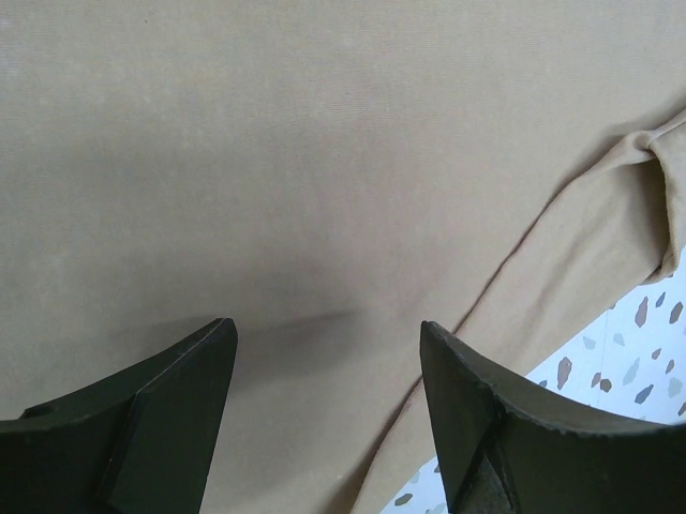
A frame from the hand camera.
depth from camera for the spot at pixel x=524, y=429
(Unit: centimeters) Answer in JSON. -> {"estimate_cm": 6.5}
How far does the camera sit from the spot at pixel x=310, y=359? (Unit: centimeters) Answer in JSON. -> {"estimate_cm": 17.3}
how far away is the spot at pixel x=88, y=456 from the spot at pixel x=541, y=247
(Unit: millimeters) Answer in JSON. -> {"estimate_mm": 206}
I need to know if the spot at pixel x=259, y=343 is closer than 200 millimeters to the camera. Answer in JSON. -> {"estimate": true}
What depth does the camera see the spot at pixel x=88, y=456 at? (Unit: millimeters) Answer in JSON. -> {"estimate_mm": 64}
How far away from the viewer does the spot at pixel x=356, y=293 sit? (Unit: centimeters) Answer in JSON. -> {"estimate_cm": 17.5}
